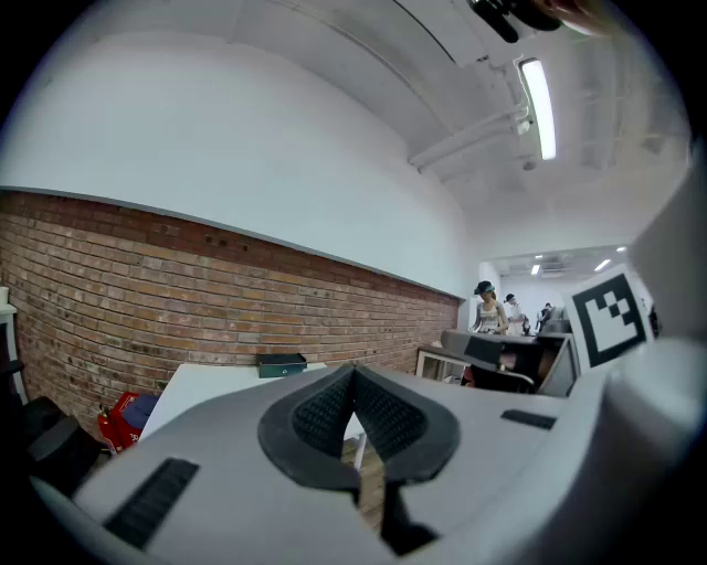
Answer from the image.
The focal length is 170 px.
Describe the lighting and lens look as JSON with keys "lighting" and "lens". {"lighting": "bright indoor light with ceiling tube lights", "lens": "wide fisheye view with dark corners"}
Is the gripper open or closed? The gripper's jaws look nearly closed, with their tips together or almost touching.
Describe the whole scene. A gripper with dark jaws is in the foreground of a bright indoor room, seen through a fisheye lens. Behind it is a wall with brick below and white above, a white table with a dark green box-like object on it, and a red bag-like item on the left. On the right are a black-and-white square marker, some furniture and several people in the background.
Is it more than 30 centimeters from the camera to the spot at pixel (262,230)? Answer in JSON. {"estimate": true}
